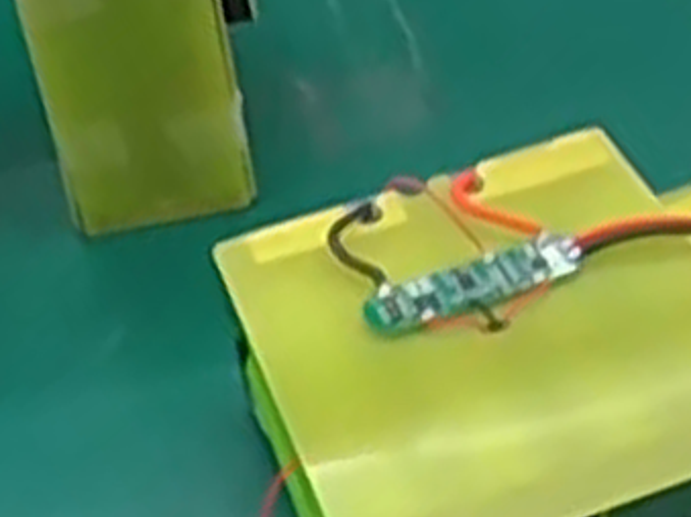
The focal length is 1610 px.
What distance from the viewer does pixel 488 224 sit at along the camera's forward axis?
485mm

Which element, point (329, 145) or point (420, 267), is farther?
point (329, 145)

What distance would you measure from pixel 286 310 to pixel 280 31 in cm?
27.6

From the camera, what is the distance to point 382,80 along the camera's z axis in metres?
0.69

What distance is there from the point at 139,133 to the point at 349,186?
87mm

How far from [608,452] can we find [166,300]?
222 millimetres

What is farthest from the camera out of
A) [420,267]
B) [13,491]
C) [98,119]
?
[98,119]

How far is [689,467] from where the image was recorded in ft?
1.41

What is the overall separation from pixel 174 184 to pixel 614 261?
0.21 meters

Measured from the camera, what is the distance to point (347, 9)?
0.73 meters

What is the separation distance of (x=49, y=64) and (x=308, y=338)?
0.603 ft

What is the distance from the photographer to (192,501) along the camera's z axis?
0.51 metres

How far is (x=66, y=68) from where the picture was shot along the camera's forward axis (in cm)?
58.9

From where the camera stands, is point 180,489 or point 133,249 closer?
point 180,489

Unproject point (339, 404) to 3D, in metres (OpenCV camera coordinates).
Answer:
(-0.002, 0.040, 0.449)

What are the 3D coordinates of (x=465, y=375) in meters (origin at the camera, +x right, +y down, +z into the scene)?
(0.034, 0.033, 0.457)

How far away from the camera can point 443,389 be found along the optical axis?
17.90 inches

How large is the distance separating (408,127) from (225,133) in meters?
0.10

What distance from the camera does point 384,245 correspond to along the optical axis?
48.4 cm

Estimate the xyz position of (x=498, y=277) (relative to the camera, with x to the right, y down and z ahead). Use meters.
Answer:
(0.045, 0.006, 0.471)

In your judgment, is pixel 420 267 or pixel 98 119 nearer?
pixel 420 267

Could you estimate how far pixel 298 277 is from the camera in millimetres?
477

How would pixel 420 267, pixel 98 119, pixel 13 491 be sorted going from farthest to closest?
pixel 98 119 > pixel 13 491 > pixel 420 267
